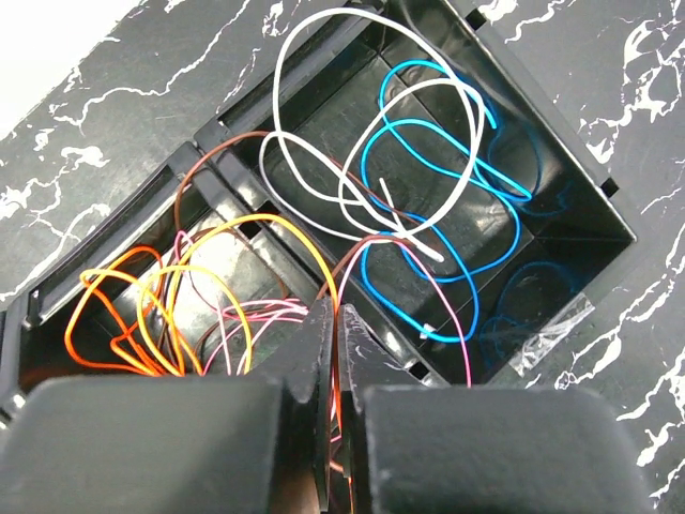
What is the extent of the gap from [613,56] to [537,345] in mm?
198

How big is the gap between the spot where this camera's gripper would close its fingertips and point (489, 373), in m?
0.076

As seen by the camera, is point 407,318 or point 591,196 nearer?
point 591,196

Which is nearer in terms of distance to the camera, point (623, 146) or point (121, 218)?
point (121, 218)

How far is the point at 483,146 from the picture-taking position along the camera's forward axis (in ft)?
0.711

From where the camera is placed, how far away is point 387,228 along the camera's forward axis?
0.243 metres

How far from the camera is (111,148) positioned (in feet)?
0.743

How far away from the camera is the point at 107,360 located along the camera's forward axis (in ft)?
0.702

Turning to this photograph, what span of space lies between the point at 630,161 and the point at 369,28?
0.185 metres

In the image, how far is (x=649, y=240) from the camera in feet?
0.580

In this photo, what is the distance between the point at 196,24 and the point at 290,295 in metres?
0.159

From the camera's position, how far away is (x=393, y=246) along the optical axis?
0.244 meters

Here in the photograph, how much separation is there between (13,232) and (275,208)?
6.35 inches

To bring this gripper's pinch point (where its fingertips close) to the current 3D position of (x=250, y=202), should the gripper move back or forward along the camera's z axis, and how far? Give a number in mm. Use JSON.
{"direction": "forward", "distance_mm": 19}

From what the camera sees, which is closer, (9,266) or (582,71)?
(9,266)

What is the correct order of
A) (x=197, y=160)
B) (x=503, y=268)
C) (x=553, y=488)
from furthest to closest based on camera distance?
(x=503, y=268) → (x=197, y=160) → (x=553, y=488)

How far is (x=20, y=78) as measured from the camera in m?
0.221

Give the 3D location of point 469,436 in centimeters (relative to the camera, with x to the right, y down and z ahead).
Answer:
(1.1, 1.6, 3.7)

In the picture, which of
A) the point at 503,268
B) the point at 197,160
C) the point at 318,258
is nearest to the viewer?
the point at 318,258

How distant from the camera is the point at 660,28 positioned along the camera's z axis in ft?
0.838

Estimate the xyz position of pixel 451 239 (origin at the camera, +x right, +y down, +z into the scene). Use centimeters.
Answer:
(6.3, -1.3, 24.7)

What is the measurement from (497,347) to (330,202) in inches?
4.60

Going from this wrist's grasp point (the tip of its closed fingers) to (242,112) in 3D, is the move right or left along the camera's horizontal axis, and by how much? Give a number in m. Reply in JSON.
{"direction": "left", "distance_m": 0.044}

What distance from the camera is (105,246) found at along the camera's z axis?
0.191 meters

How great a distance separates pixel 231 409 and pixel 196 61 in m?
0.235

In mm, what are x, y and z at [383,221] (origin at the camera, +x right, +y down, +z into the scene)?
(22, -22, 231)

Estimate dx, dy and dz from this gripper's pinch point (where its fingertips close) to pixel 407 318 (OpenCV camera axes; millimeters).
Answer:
(34, 10, 62)
